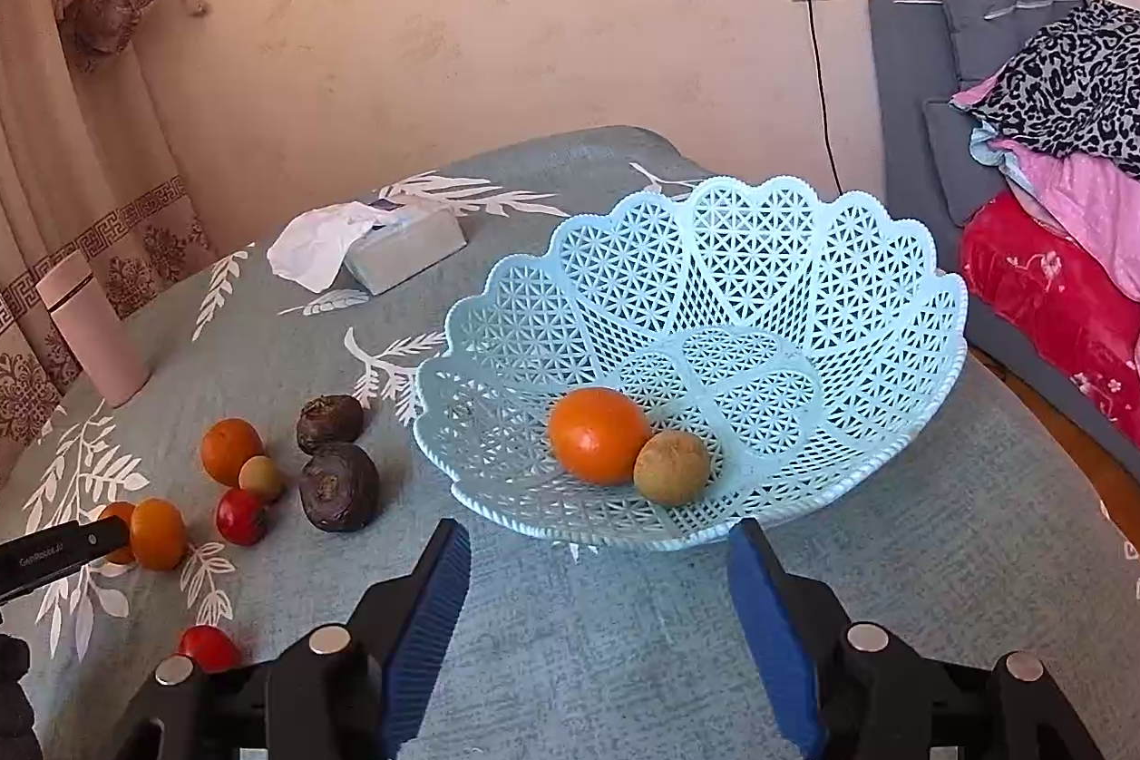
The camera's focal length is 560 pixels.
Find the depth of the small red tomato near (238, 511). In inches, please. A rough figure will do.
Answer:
The depth is 9 inches.
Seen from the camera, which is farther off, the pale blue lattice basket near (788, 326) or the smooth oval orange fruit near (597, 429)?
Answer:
The pale blue lattice basket sits farther back.
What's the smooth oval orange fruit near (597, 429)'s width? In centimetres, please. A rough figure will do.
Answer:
4 centimetres wide.
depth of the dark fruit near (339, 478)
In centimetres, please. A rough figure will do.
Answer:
The camera is 23 centimetres from the dark fruit near (339, 478).
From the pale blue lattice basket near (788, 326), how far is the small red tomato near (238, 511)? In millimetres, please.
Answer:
roughly 282 millimetres
